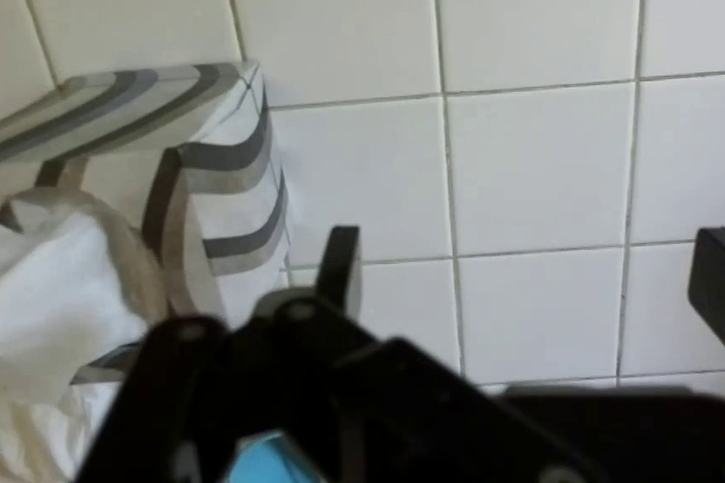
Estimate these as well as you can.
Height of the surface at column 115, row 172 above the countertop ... 13.3 centimeters
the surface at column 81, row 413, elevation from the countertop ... 3.2 centimeters
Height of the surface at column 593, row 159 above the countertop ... 0.0 centimeters
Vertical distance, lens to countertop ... 34.7 centimeters
